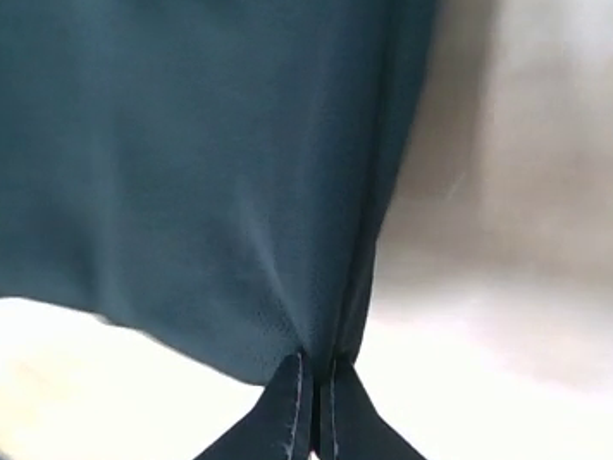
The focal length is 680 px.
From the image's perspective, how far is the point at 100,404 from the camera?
0.318 meters

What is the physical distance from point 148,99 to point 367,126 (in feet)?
0.267

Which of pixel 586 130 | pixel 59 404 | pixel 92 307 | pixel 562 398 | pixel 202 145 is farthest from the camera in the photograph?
pixel 59 404

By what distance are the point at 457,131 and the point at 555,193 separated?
2.6 centimetres

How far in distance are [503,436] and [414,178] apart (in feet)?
0.246

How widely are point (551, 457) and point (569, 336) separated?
0.123ft

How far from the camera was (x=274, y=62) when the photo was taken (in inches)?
7.02

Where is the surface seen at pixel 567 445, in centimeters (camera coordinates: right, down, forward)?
(6.7, 5.5, 16.6)

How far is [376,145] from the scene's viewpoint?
0.544ft

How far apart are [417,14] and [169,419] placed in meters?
0.203

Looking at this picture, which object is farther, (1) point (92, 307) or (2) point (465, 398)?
(1) point (92, 307)

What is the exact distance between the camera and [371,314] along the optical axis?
0.192 meters

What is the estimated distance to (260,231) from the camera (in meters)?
0.195

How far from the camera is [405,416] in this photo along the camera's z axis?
19.8 cm

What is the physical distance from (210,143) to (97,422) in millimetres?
190

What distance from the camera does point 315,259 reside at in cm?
17.3

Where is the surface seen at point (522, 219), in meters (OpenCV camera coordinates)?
(0.049, -0.002, 0.153)

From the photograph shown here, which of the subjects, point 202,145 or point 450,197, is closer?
point 450,197

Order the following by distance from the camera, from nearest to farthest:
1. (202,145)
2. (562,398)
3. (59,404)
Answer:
1. (562,398)
2. (202,145)
3. (59,404)

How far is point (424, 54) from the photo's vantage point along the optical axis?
153mm

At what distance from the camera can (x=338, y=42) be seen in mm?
161

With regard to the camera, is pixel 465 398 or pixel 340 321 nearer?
pixel 340 321

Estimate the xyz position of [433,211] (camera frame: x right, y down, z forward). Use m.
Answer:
(0.031, -0.005, 0.167)
